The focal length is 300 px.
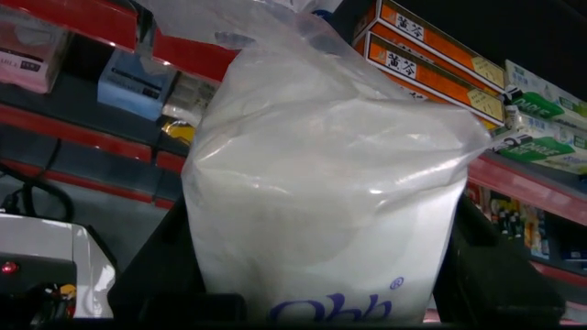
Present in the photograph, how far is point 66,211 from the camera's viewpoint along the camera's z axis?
3.017 feet

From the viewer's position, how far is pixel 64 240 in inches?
31.12

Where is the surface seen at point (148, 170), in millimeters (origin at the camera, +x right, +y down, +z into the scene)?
(-463, 16, 968)

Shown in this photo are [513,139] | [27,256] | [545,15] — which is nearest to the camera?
[513,139]

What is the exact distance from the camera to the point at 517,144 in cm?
36.4

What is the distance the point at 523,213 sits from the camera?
3.288 feet

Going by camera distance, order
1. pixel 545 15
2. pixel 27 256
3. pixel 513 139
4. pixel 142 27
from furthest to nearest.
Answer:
1. pixel 27 256
2. pixel 545 15
3. pixel 513 139
4. pixel 142 27

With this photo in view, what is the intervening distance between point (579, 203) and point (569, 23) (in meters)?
0.314

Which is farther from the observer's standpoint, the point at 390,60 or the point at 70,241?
the point at 70,241

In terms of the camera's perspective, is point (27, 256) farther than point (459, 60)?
Yes

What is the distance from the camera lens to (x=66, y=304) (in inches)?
29.91

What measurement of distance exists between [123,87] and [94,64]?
0.096 meters

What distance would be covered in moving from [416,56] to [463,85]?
6.8cm

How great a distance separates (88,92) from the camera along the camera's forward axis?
0.603m

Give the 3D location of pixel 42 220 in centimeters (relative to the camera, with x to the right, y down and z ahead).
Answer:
(-65.7, 14.3, 78.8)

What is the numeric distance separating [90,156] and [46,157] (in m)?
0.109

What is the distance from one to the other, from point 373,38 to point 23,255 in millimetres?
936

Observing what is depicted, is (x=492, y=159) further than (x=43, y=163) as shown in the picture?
No

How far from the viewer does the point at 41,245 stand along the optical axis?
0.767 meters

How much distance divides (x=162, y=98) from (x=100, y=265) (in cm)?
51.9

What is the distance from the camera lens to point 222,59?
0.914 feet

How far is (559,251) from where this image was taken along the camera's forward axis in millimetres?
1026

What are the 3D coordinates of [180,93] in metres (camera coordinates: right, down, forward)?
(-0.237, -0.155, 0.636)
